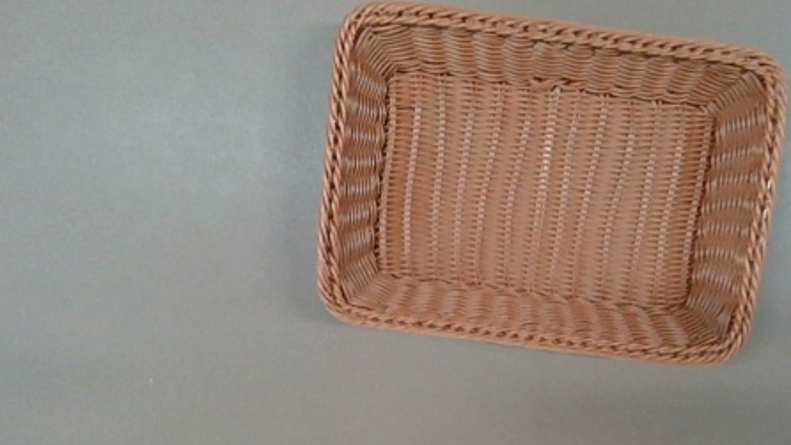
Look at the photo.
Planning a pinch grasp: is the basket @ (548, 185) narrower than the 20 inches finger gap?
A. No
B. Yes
B

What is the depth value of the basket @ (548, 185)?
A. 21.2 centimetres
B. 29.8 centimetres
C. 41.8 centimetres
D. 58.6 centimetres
D

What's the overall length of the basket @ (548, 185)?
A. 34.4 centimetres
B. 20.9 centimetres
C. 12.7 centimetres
A

